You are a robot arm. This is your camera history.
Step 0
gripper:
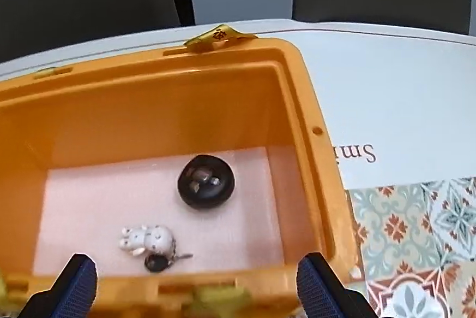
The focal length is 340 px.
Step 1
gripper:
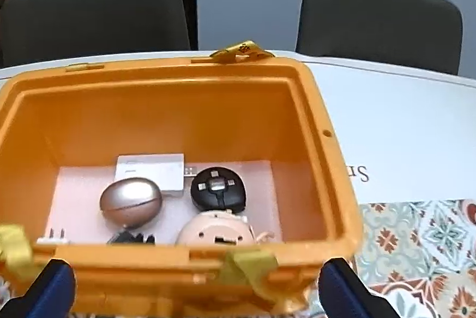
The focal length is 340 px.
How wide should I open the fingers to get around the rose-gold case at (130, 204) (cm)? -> around 6.2 centimeters
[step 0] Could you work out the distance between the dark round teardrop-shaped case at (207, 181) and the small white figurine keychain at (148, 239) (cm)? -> around 7.6 centimeters
